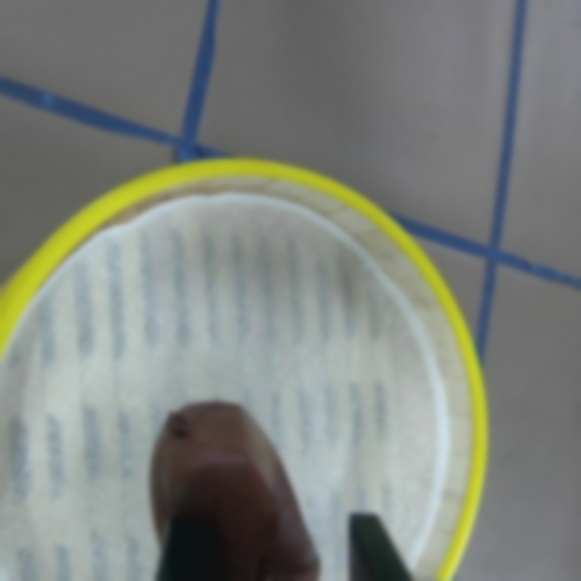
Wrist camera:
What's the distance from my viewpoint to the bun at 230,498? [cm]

14.7

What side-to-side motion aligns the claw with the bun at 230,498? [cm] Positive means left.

1.1

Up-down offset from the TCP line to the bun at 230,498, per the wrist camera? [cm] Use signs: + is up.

1.9

